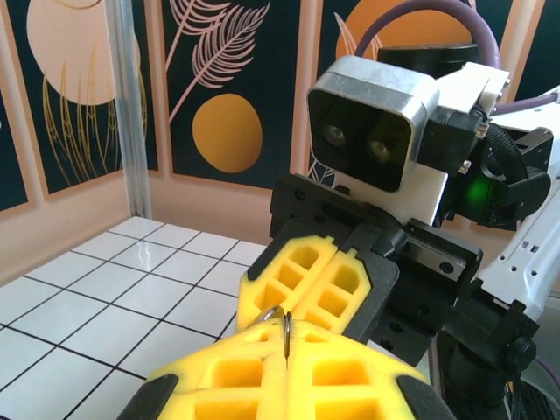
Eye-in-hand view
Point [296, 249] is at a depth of 14.7 cm.
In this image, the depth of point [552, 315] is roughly 60.5 cm.
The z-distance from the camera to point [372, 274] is 13.6 cm.
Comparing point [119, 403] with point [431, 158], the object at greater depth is point [119, 403].
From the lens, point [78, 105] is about 72.5 cm away.
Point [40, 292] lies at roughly 58.3 cm from the camera.
